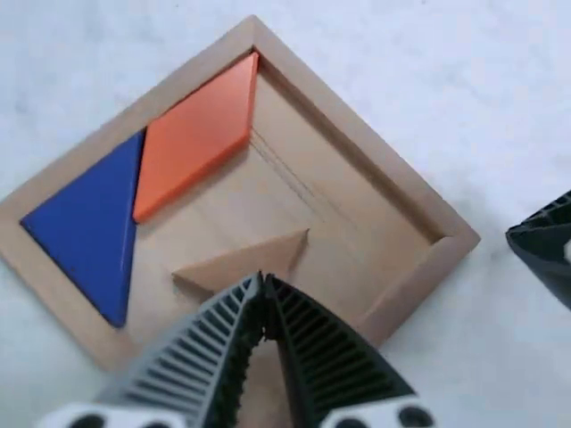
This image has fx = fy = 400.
Need depth of point column 410, row 228 from the camera. Use centimeters. Round it. Reply in plain English.
About 15 centimeters.

Compute the depth of point column 230, row 31 in camera coordinates. Use centimeters. Round it. Reply in plain English.
The camera is 16 centimeters from point column 230, row 31.

Q: distance between point column 230, row 31 and point column 535, row 45 in centimeters? Round it. Reply in plain English.
Close to 13 centimeters.

Point column 272, row 330 further away than point column 559, row 308? (yes/no)
No

How much is the distance from point column 559, row 308 to point column 206, row 16 in centimeters? Round it. Reply in plain English.
The distance is about 18 centimeters.

What's the distance from my viewpoint to point column 206, row 16 in centimeters? Round it. Reply in plain English.
Point column 206, row 16 sits about 16 centimeters away.

